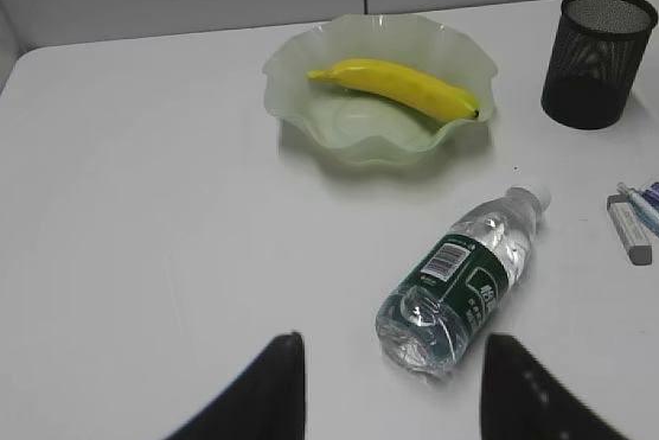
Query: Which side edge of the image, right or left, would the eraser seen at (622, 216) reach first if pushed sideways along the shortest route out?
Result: right
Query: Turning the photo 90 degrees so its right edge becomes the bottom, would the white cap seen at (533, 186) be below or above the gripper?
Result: below
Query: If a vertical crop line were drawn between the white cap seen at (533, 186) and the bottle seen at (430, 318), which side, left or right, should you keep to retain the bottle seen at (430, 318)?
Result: left
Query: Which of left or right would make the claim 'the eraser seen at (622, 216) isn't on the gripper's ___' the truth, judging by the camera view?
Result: left
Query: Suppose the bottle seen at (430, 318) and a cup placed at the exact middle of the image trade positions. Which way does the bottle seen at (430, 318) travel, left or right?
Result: left
